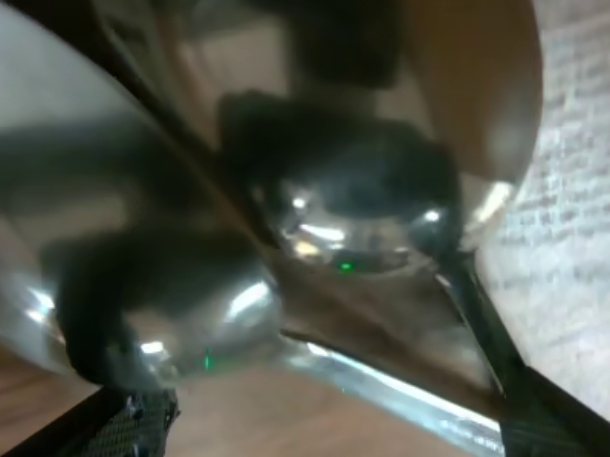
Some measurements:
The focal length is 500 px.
Where does the utensil handle at <468, 430> sit, left or right, with respect to the gripper?
[A] right
[B] left
Answer: [A] right
How far ahead along the tool axis is the utensil handle at <468, 430> from the TCP?
Answer: 1.4 centimeters.
